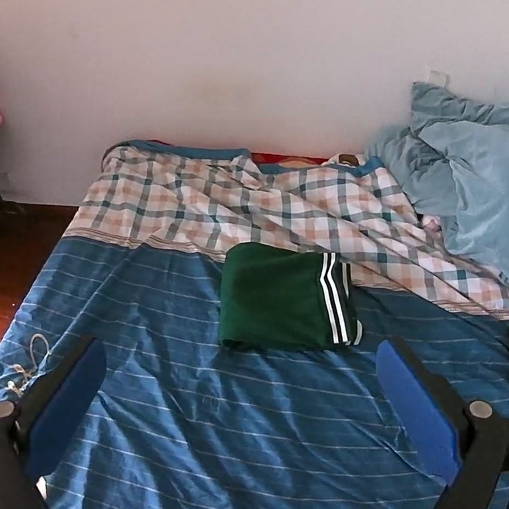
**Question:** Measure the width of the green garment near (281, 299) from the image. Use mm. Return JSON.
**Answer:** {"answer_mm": 304}

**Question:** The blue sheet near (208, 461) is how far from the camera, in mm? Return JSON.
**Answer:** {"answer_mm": 542}

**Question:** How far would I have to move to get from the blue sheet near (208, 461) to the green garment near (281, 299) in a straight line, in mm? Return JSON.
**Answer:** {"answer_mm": 397}

